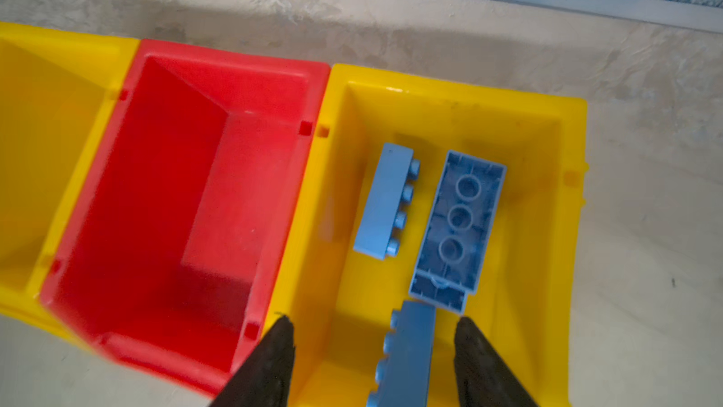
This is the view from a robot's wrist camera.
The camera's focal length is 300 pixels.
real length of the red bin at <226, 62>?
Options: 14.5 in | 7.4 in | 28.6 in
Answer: 7.4 in
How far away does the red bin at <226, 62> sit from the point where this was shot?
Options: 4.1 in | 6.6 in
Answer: 6.6 in
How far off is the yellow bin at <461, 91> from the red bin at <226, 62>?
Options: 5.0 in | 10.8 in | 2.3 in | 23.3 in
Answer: 5.0 in
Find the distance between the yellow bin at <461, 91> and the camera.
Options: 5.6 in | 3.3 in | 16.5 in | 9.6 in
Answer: 5.6 in
